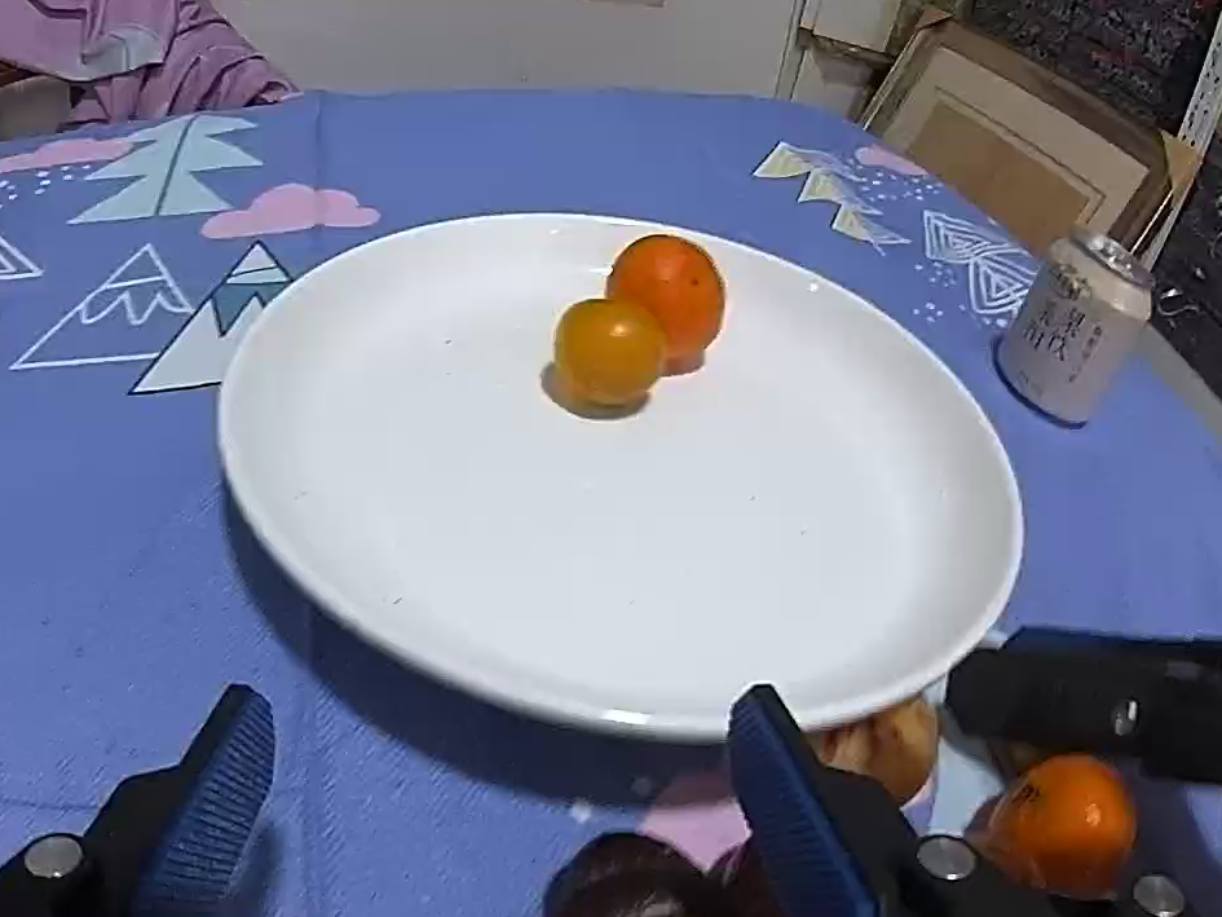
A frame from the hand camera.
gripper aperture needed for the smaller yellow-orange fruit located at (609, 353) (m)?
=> Best guess: 0.039 m.
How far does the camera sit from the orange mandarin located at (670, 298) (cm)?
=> It's roughly 27.1 cm from the lens.
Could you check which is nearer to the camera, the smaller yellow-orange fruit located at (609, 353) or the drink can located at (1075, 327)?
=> The smaller yellow-orange fruit is closer.
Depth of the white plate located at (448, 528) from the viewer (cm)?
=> Looks like 23.7 cm.
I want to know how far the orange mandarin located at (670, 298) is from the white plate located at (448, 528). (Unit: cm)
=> About 11.5 cm, straight-line.
